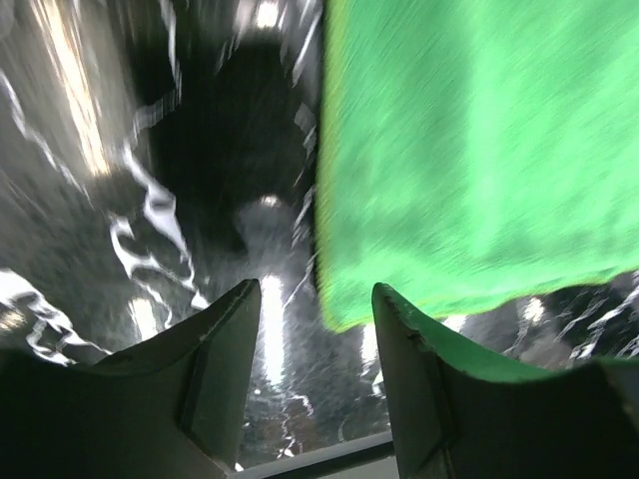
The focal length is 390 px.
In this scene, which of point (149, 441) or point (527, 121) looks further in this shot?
point (527, 121)

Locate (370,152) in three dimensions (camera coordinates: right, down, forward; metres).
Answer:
(0.018, -0.033, 0.141)

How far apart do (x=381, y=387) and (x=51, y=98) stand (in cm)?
22.0

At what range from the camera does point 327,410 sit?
240 mm

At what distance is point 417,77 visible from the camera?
130mm

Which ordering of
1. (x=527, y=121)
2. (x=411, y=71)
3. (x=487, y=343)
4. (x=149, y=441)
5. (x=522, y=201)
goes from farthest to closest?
(x=487, y=343), (x=522, y=201), (x=527, y=121), (x=411, y=71), (x=149, y=441)

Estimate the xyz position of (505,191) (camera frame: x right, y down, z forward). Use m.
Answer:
(0.080, -0.022, 0.167)

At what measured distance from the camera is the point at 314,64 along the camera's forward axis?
122mm

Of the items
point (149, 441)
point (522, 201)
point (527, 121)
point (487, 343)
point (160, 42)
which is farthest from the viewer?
point (487, 343)

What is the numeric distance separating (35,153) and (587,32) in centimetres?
18.5

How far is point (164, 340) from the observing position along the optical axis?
3.43 inches

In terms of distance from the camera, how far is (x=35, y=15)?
0.096 m

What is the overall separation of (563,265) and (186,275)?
0.642 feet

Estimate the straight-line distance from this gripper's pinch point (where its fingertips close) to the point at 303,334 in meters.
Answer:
0.051

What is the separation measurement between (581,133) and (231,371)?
16.6 cm

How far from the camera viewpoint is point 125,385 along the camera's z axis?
0.050m

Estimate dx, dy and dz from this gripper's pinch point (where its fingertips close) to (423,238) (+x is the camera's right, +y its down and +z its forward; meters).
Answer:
(0.046, -0.022, 0.019)

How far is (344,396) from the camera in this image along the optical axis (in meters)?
0.237

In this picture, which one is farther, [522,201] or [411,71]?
[522,201]

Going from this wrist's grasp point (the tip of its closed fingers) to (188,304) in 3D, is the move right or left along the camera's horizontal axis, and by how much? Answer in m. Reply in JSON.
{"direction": "left", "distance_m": 0.053}

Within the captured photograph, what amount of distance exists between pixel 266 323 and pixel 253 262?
0.037 meters

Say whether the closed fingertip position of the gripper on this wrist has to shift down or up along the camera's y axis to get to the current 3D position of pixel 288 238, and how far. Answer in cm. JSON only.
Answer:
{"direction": "up", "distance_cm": 2.1}

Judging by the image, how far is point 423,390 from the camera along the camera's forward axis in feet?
0.258

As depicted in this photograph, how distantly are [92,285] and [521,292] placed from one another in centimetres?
21.0

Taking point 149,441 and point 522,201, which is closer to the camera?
point 149,441

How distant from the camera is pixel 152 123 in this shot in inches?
4.63

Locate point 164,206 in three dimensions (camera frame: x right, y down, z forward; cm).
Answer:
(-5.4, -1.3, 13.4)
